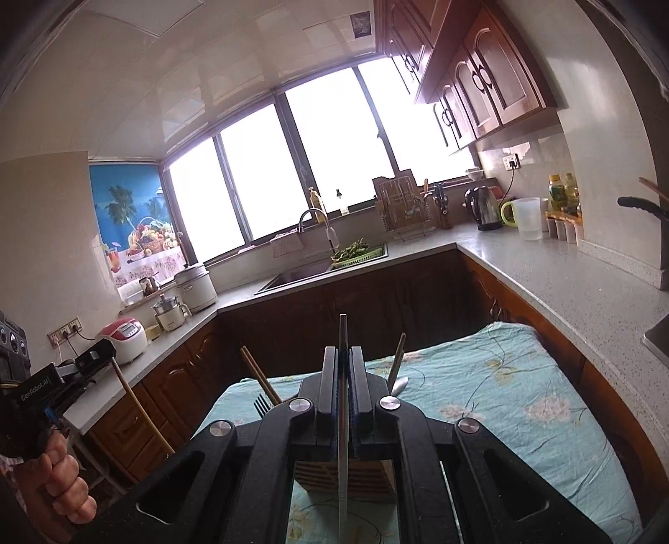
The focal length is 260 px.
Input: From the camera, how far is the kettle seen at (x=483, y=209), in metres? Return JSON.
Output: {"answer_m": 1.042}
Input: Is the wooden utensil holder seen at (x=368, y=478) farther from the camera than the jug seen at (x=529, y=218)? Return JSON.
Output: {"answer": false}
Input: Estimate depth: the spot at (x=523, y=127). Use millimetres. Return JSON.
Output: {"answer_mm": 640}
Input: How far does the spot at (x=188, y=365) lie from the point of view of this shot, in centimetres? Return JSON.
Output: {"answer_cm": 105.8}
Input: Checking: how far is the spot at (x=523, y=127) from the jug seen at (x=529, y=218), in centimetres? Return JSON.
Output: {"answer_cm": 36.5}
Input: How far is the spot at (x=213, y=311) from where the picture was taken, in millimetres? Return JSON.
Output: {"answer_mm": 1343}
